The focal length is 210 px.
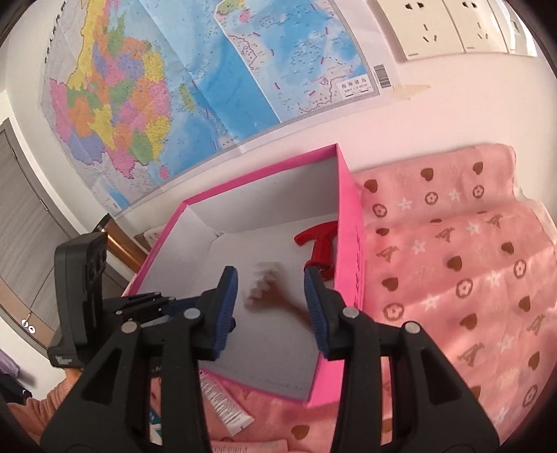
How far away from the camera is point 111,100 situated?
0.293 meters

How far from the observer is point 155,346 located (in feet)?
0.202

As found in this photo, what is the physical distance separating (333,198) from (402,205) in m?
0.095

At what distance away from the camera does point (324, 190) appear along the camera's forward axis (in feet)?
0.891

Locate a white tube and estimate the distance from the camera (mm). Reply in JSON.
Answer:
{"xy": [222, 400], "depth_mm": 168}

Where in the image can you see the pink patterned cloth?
(452, 261)

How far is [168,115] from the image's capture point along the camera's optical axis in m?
0.297

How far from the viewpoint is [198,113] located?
0.923ft

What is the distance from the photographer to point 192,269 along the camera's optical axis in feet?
1.201

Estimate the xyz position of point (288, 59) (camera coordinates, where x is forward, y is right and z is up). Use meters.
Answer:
(0.196, 0.021, 0.183)

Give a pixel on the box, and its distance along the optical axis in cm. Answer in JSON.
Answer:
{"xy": [348, 244], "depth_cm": 15.2}

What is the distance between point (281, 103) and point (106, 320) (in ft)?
1.006

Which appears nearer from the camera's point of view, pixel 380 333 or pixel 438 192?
pixel 380 333

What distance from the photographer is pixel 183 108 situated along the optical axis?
0.280 meters

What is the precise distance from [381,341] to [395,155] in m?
0.250

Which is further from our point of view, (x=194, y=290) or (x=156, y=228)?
(x=156, y=228)

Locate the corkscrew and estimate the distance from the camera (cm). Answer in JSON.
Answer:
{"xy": [320, 244], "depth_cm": 24.8}

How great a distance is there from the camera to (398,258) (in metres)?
0.210

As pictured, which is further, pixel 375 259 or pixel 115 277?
pixel 115 277

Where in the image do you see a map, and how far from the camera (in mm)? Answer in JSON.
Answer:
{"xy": [156, 87], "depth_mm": 260}

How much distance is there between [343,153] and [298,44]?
0.152 m

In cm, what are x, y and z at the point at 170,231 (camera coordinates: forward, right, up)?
(34.1, -17.3, -2.2)

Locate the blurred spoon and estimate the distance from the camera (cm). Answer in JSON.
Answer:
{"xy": [274, 299], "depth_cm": 25.4}
